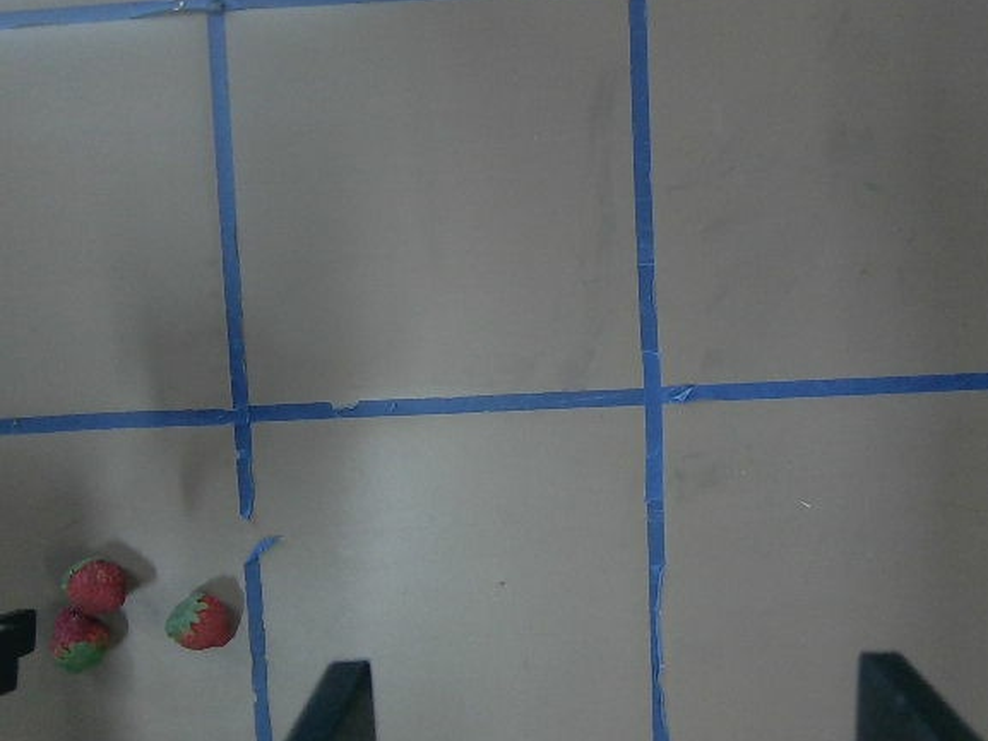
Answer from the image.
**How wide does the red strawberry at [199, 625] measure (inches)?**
1.4

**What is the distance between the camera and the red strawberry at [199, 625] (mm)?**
456

